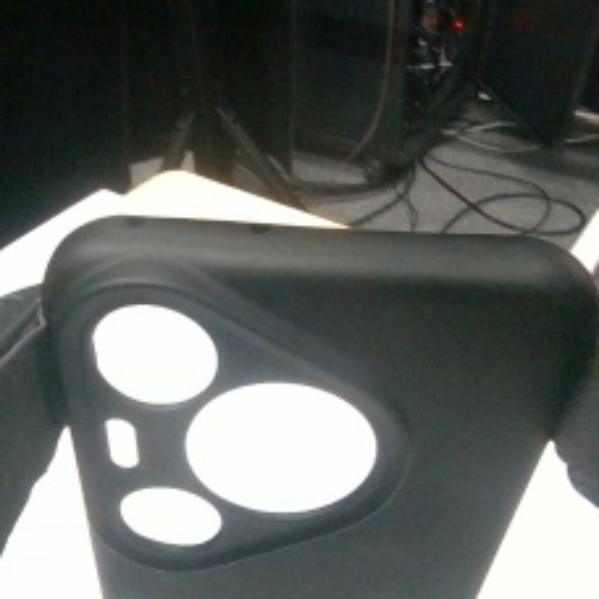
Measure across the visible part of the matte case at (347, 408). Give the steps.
Physical size ≈ 7.3 cm
Endpoints: (66, 408), (563, 408)
Size in pixels = 563 - 66 = 497 px
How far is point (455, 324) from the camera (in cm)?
7.5
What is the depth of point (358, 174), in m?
1.752
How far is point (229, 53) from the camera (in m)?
1.464
